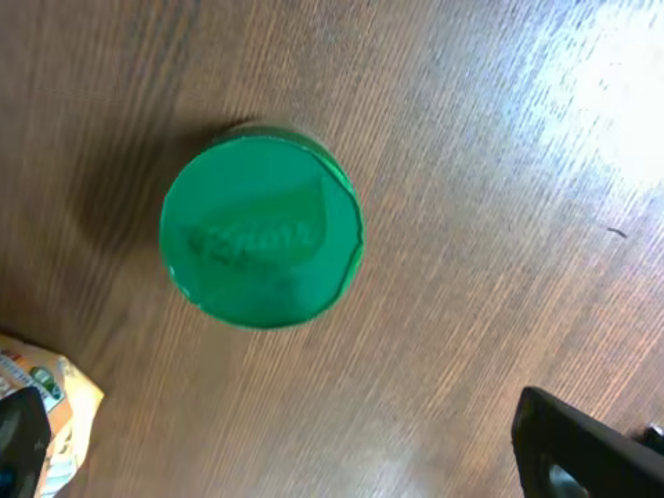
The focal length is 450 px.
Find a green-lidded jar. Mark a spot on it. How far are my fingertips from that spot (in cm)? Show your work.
Where the fingertips would meet: pixel (284, 412), depth ≈ 9.5 cm
Green-lidded jar: pixel (263, 213), depth ≈ 14.0 cm
Ahead = object depth - fingertip depth = 14.0 - 9.5 = 4.5 cm
Right of the fingertips ≈ -0.7 cm
Down from the fingertips ≈ -4.5 cm
Distance = √(ahead² + right² + down²) = √(4.5² + (-0.7)² + (-4.5)²) = 6.4 cm
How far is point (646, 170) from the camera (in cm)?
22.0
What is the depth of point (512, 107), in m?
0.210
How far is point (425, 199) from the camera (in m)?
0.225
